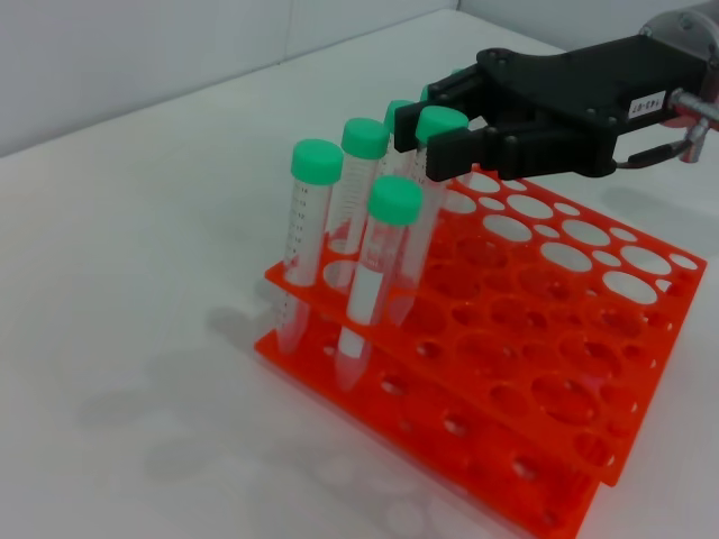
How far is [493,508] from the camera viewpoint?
294mm

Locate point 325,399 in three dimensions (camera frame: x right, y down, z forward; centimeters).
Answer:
(-1.3, 6.1, 32.9)

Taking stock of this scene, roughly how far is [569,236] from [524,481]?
159 mm

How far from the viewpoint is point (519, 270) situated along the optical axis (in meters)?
0.363

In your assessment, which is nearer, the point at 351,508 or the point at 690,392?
the point at 351,508

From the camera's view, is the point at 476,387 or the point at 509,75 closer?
the point at 476,387

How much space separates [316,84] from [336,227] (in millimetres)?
342

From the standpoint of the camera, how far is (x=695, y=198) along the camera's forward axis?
1.990ft

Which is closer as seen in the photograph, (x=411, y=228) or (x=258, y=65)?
(x=411, y=228)

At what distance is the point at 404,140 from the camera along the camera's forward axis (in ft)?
1.041

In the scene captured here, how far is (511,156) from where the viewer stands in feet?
0.919

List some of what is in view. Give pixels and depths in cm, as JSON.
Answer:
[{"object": "orange-red test tube rack", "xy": [584, 371], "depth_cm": 31.5}]

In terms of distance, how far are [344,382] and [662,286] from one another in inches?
8.26

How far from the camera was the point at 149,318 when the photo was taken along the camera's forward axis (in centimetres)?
34.8

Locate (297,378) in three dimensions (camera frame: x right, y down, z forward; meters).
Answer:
(-0.027, 0.052, 0.335)

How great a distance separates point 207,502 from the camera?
0.899 ft

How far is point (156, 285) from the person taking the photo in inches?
14.55

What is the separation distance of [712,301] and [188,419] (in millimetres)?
364
